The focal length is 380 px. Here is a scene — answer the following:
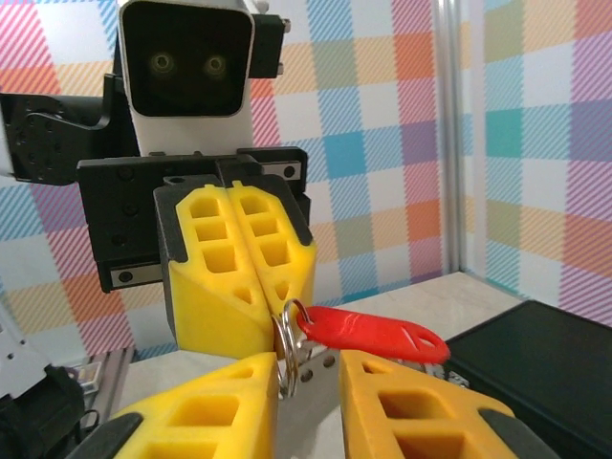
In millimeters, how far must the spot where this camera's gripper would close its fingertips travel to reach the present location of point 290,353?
13

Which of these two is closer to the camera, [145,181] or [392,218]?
[145,181]

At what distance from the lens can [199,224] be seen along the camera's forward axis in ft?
0.419

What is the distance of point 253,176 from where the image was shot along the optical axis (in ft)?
0.503

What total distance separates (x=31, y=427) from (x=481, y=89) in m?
0.855

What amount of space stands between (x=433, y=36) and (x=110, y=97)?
2.449 feet

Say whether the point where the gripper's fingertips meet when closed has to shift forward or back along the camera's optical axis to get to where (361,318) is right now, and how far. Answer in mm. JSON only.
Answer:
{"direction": "forward", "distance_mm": 22}

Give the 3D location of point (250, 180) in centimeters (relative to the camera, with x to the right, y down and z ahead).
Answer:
(-2.1, -2.0, 15.2)

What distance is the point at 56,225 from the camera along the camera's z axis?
2.100 feet

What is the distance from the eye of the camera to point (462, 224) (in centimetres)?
85.9

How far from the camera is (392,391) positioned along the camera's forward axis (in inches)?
2.80

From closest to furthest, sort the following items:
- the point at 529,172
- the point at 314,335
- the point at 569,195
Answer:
the point at 314,335
the point at 569,195
the point at 529,172

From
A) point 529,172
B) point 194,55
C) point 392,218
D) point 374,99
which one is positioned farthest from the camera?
point 392,218

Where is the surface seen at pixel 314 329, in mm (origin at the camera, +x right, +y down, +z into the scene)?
(4, 29, 111)

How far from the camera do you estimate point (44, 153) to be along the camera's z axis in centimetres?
23.3

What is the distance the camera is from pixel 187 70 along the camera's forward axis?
0.445 ft

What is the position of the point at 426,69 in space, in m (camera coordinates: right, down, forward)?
(0.260, -0.337, 0.780)

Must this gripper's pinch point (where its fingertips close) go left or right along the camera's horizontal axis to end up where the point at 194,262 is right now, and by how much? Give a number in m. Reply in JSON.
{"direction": "left", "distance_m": 0.035}

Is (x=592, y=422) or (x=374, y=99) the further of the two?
(x=374, y=99)

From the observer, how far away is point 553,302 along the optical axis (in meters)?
0.669

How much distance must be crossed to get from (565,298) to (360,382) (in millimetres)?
730

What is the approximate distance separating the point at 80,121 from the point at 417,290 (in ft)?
2.286

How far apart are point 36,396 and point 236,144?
370 mm

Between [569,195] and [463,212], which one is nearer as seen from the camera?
[569,195]

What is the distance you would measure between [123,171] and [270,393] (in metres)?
0.106

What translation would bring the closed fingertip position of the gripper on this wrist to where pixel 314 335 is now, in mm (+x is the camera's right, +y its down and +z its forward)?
(2, -5, 16)

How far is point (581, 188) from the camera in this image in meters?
0.581
